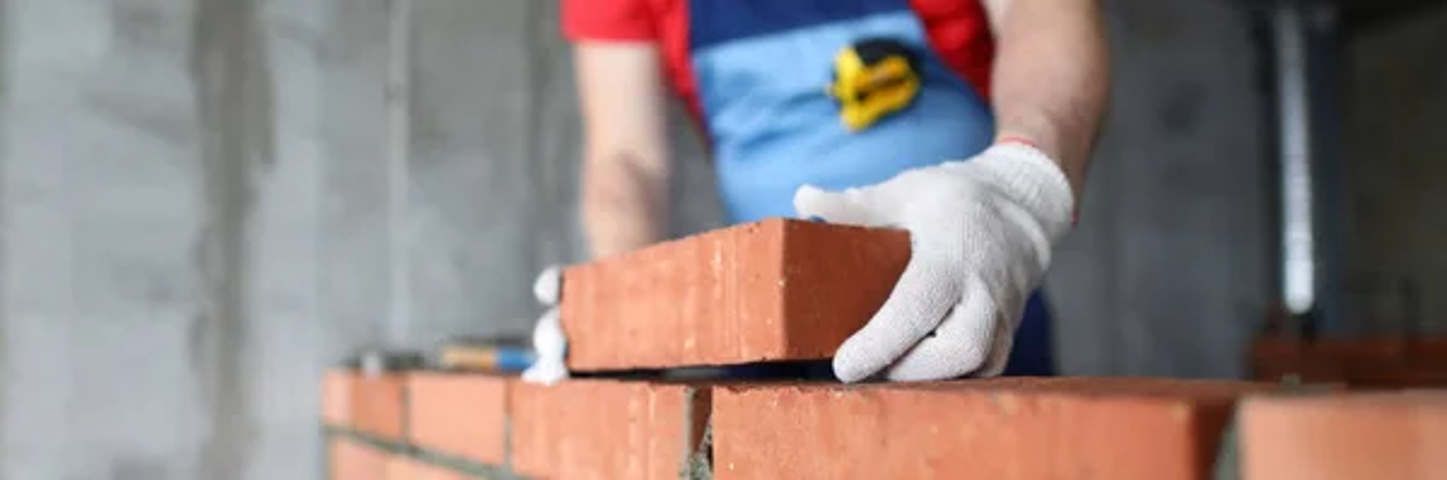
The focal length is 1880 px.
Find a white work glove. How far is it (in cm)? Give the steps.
Location: (953, 261)
Edge pixels: (862, 379), (1033, 148)
Apparent span = √((1033 - 862)² + (379 - 148)²) = 287 px
True span ≈ 15.1 cm
Depth = focal length × true span / apparent span = 1880 × 15.1 / 287 = 98.9 cm
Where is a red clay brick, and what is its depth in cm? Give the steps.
Location: (731, 295)
Edge pixels: (563, 324), (907, 261)
Apparent span = √((907 - 563)² + (324 - 261)²) = 350 px
True span ≈ 18.1 cm
Depth = focal length × true span / apparent span = 1880 × 18.1 / 350 = 97.2 cm
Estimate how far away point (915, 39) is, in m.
1.334
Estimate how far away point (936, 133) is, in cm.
131.7
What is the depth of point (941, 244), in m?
0.971
